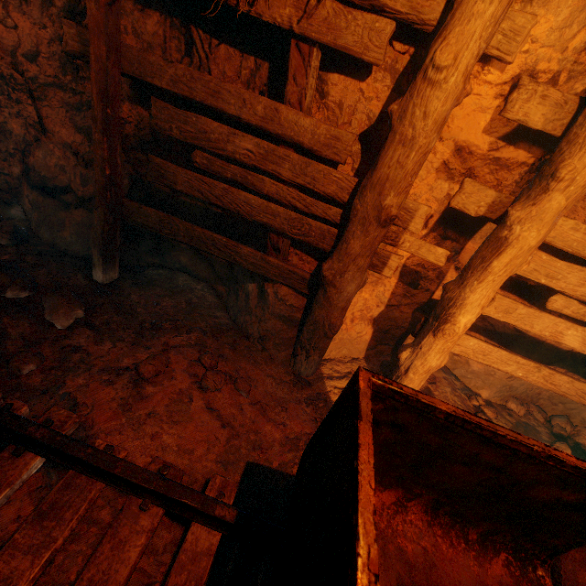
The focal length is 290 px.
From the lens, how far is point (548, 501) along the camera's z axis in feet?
4.48

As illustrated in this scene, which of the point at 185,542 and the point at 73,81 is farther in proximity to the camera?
the point at 73,81

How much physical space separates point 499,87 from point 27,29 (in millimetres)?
4351

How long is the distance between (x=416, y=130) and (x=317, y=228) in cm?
113

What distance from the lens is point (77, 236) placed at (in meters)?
3.76

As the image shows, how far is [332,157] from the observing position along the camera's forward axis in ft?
8.22

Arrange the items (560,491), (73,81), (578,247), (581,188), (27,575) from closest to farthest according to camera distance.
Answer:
(560,491) → (27,575) → (581,188) → (578,247) → (73,81)

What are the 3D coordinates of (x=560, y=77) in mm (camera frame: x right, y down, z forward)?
(1946, -1567, 2129)

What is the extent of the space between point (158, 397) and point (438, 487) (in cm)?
205

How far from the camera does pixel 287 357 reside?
11.2ft

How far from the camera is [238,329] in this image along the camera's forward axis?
3.57 meters

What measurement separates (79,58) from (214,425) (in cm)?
340

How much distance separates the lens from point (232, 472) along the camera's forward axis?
7.50ft

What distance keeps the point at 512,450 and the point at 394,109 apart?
2.19 meters

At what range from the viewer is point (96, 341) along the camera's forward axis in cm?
285

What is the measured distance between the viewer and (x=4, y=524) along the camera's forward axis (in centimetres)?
163

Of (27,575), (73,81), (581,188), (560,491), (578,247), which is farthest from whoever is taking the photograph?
(73,81)

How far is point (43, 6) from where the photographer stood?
278 centimetres

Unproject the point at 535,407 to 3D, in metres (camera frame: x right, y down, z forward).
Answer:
(3.43, 1.63, 4.15)

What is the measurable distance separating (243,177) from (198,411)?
7.02 ft

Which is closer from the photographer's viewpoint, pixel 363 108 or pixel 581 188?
pixel 581 188

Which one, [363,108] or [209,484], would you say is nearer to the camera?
[209,484]

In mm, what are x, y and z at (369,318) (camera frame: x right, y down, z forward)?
(954, 314, 3656)
